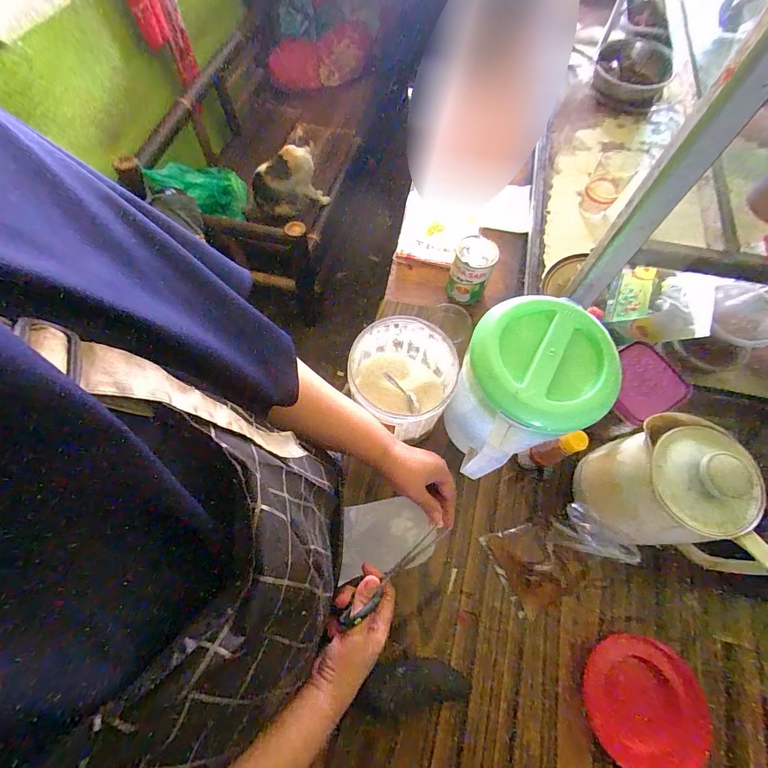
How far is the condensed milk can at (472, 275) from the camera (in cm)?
68.2
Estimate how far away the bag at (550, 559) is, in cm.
51.7
